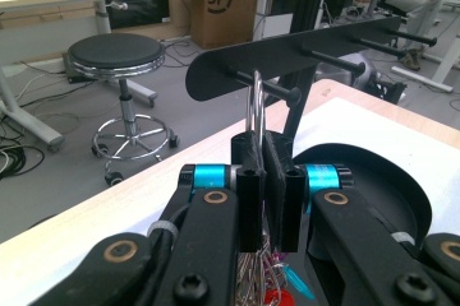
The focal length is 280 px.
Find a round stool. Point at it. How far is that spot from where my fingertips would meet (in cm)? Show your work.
Where the fingertips would meet: at (258, 171), depth: about 11.4 cm
Round stool: at (114, 55), depth: about 88.5 cm
Ahead = object depth - fingertip depth = 88.5 - 11.4 = 77.1 cm
Right of the fingertips: about -39.7 cm
Down from the fingertips: about -32.1 cm
Distance = sqrt(ahead^2 + right^2 + down^2) = sqrt(77.1^2 + (-39.7)^2 + (-32.1)^2) = 92.5 cm
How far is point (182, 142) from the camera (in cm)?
138.6
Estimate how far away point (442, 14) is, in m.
2.723
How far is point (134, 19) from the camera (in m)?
2.287
